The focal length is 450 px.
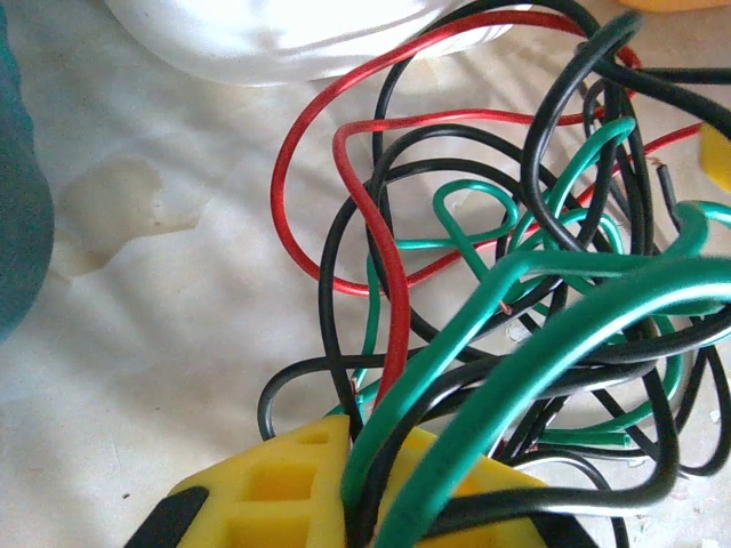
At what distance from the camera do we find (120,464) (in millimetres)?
110

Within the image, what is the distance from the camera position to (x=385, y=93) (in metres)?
0.141

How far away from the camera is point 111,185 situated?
0.122 meters

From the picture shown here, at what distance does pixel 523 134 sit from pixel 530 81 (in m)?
0.022

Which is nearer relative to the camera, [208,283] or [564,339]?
[564,339]

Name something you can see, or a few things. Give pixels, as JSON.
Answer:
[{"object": "cables", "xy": [503, 285]}]

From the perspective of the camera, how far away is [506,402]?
0.048m

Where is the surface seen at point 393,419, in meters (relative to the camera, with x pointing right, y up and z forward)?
(0.005, -0.019, 0.061)

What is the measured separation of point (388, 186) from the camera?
14.1 cm

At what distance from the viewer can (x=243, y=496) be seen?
2.49 inches

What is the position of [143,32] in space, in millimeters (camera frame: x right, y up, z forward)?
(-58, 66, 119)

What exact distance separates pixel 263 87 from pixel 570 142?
109mm

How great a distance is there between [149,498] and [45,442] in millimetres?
28

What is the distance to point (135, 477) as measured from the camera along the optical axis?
11.0cm

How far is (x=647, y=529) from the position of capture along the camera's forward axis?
0.139 meters

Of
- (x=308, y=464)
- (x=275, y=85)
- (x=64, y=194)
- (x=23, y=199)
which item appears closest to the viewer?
(x=308, y=464)

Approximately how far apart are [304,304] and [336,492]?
70 millimetres

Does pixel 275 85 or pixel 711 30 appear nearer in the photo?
pixel 275 85
